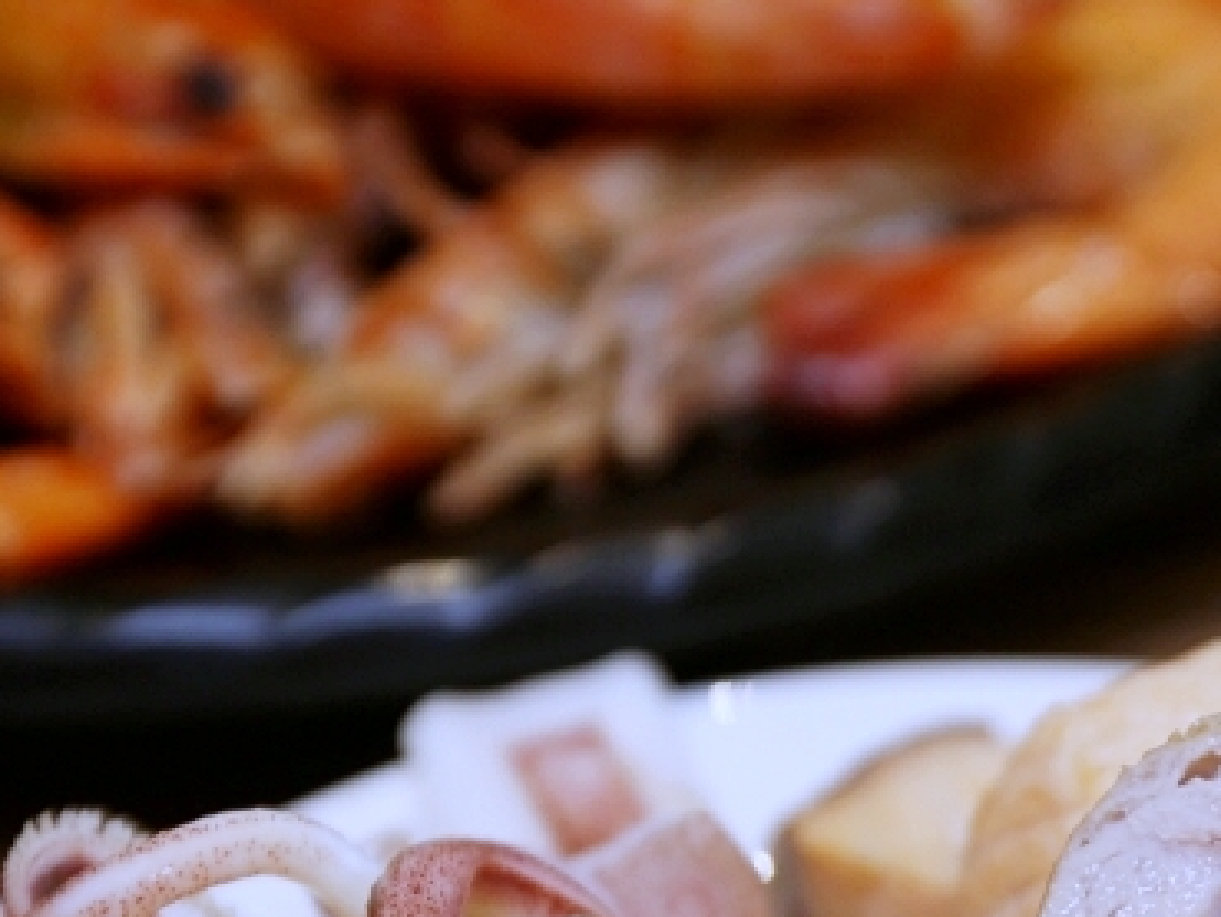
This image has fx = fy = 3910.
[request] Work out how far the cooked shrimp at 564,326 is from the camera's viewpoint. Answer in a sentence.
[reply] The picture puts the cooked shrimp at 564,326 at a depth of 34.8 cm.
